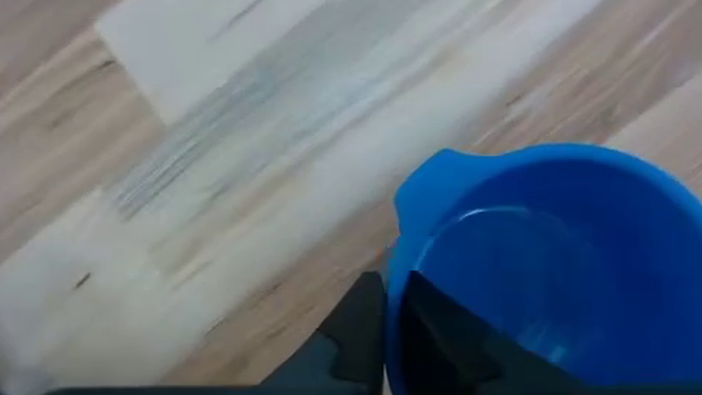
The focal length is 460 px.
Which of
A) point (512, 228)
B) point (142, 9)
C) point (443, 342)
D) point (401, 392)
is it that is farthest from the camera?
point (142, 9)

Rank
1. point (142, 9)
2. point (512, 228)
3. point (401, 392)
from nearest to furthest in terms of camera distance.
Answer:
point (401, 392) → point (512, 228) → point (142, 9)

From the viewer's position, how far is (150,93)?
153mm

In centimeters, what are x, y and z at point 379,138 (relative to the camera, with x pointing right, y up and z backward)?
(0.9, 1.9, -14.9)

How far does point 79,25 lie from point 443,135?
12.7cm

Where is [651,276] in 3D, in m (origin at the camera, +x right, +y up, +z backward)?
(0.077, -0.020, -0.117)

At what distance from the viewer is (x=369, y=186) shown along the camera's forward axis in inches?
5.87

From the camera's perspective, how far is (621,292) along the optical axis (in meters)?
0.124

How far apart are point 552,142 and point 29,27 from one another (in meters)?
0.178

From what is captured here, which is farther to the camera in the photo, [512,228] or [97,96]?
[97,96]

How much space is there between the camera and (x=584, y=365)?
0.127m

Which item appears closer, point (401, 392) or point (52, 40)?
point (401, 392)

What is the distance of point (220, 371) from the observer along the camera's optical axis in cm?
15.1

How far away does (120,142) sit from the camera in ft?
0.504

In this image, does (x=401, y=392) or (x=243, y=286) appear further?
(x=243, y=286)

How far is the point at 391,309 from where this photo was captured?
0.295 feet

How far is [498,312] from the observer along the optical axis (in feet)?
0.432

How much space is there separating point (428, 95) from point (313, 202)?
0.050 m

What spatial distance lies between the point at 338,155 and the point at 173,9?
73 mm

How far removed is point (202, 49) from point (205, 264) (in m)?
0.071

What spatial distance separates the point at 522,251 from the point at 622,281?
2.7 cm

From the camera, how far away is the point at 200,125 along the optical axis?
6.00 inches

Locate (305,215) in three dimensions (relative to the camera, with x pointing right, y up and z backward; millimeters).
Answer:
(-15, -6, -150)
